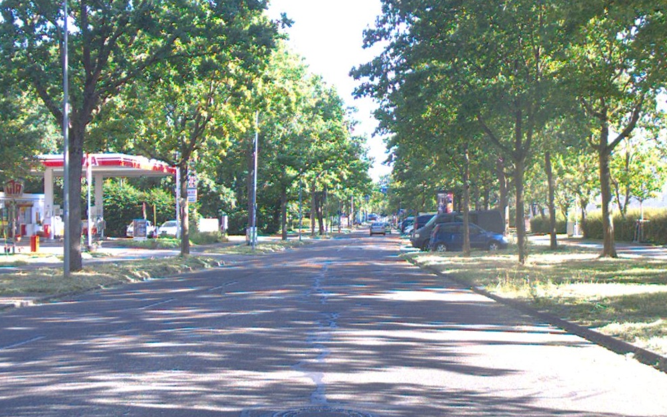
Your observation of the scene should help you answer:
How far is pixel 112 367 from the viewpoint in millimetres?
11471

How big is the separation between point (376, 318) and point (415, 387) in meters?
6.91

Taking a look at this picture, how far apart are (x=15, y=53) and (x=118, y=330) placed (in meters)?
14.7

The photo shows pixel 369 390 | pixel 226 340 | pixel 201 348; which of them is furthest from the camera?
pixel 226 340

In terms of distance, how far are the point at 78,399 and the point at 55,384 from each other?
3.46ft

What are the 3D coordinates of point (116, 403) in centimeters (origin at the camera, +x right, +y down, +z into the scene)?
(-181, 155, 910)

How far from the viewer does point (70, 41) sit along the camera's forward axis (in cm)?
3111

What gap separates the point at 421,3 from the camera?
31.5 m

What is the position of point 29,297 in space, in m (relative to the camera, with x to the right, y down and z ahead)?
(-6.90, 1.93, 24.74)

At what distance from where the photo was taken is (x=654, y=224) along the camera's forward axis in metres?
59.1

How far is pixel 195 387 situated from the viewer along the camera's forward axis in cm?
990

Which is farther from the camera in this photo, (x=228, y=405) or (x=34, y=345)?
(x=34, y=345)

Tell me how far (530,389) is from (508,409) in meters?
1.31

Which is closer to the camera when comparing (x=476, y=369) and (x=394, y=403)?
(x=394, y=403)

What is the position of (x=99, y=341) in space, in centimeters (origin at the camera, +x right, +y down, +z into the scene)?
(-312, 169, 1450)

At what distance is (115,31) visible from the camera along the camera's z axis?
33.5 metres

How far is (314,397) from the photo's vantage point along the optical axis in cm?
936

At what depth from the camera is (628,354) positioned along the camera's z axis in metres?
12.7

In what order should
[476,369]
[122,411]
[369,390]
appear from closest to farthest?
1. [122,411]
2. [369,390]
3. [476,369]

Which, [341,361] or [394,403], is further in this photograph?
[341,361]

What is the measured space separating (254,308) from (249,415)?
34.4ft

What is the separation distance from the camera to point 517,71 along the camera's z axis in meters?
33.1

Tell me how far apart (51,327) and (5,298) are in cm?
784
